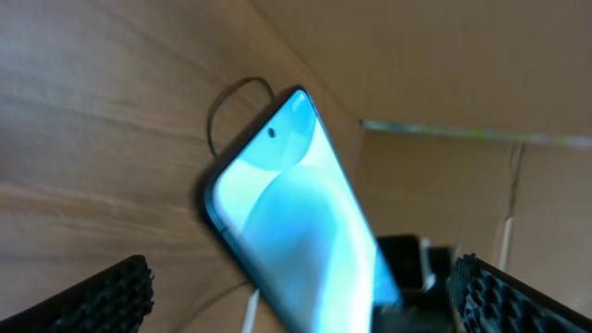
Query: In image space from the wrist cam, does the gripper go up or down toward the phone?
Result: Up
